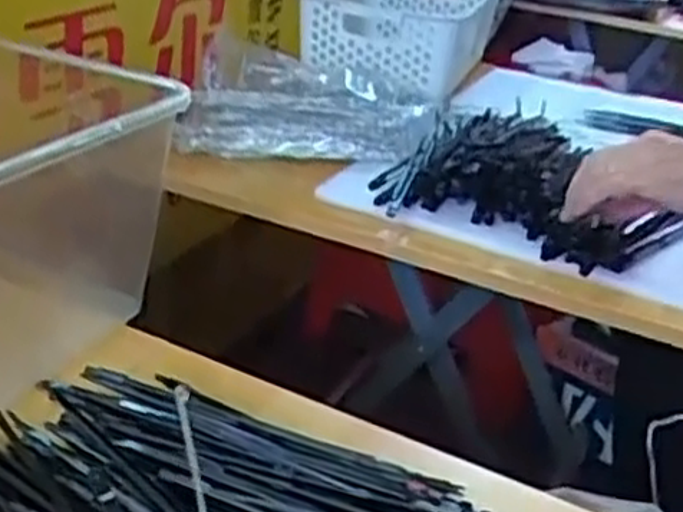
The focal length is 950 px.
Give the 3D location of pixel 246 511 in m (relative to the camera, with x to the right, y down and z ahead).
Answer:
(-0.040, 0.106, 0.393)

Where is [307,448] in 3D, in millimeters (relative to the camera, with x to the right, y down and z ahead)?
(-16, 90, 444)

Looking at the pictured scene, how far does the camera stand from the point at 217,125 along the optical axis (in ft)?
3.022

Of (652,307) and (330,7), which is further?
(330,7)

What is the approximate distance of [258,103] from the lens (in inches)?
37.41

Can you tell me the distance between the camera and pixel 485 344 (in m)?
1.197

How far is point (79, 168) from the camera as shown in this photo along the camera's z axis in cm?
54.7

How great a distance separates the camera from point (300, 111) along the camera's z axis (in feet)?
3.105

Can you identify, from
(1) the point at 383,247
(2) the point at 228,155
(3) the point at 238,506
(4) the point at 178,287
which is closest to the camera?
(3) the point at 238,506

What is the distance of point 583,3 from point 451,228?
0.767 meters

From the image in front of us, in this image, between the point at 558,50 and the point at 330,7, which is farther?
the point at 558,50

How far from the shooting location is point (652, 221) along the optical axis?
31.20 inches

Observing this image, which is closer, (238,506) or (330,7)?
(238,506)

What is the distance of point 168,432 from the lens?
43.2cm

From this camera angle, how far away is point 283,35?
114.6 cm

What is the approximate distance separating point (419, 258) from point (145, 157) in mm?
314

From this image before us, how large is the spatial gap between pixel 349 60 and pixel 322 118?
18.8 cm

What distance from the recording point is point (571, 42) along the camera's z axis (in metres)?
1.390

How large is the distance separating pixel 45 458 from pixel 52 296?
175 mm

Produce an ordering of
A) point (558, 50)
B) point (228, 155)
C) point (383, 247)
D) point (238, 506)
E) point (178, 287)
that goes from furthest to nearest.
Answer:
point (558, 50), point (178, 287), point (228, 155), point (383, 247), point (238, 506)

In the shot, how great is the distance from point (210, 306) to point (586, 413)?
52.2cm

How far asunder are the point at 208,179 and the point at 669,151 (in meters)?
0.394

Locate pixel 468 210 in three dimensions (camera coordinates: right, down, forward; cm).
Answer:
(10.8, -3.9, 82.3)
